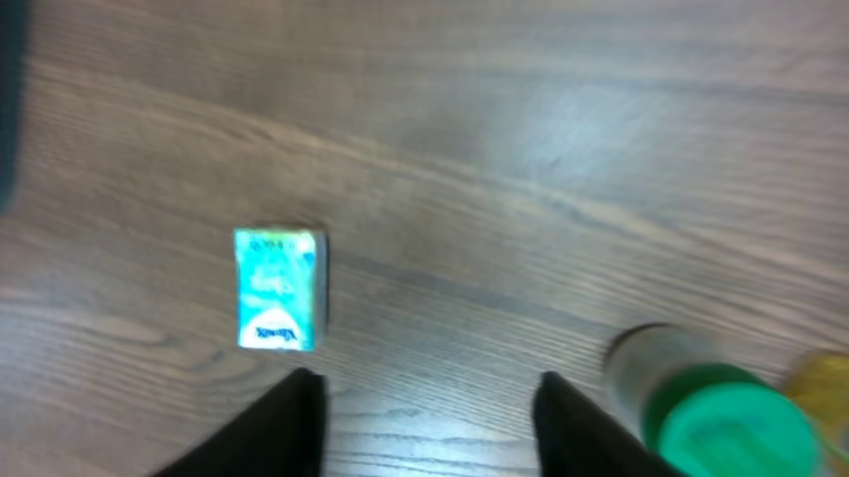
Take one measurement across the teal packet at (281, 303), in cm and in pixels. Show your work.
True size ≈ 7.1 cm
Opposite edges: (281, 229), (281, 349)
Size in pixels = 349 - 229 = 120 px
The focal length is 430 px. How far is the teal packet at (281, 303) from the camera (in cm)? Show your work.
Distance = focal length · true size / size in pixels = 430 · 7.1 / 120 = 25.4 cm
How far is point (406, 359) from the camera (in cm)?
28.7
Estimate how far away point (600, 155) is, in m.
0.260
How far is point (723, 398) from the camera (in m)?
0.187
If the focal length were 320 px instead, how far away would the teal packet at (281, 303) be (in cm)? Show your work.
Distance = focal length · true size / size in pixels = 320 · 7.1 / 120 = 18.9 cm
